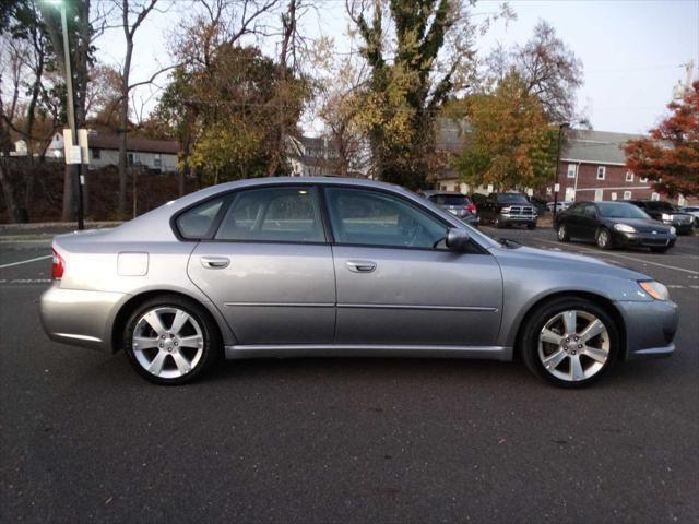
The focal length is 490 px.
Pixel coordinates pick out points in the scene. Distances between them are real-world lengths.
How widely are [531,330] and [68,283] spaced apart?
340cm

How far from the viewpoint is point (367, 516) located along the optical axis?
7.37 ft

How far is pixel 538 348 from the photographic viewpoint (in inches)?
143

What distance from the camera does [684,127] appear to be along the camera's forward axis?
23750mm

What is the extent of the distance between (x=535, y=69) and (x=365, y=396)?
163 feet

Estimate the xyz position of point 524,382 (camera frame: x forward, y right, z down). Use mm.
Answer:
(3814, 1362, 938)

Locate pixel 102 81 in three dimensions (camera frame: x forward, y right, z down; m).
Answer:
(37.19, -18.74, -13.70)

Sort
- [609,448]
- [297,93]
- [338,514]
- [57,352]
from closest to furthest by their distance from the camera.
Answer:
[338,514], [609,448], [57,352], [297,93]

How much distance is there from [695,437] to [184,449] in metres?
3.09

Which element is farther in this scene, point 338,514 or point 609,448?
point 609,448

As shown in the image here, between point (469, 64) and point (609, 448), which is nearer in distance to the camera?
point (609, 448)

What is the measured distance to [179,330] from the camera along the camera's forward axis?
3.59 meters

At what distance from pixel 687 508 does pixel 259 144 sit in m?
20.2

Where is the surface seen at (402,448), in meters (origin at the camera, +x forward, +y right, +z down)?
(2.84, 0.31, 1.08)

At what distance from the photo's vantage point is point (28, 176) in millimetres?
26750

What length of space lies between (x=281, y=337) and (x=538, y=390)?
6.44ft

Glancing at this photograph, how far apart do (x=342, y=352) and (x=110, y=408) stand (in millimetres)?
1623

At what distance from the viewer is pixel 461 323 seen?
3570 mm

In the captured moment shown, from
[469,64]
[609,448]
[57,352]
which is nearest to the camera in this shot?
[609,448]

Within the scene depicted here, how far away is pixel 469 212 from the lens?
16.9 meters

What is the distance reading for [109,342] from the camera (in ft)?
11.8

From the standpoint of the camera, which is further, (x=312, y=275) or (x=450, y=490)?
(x=312, y=275)

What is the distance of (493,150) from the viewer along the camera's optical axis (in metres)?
31.2
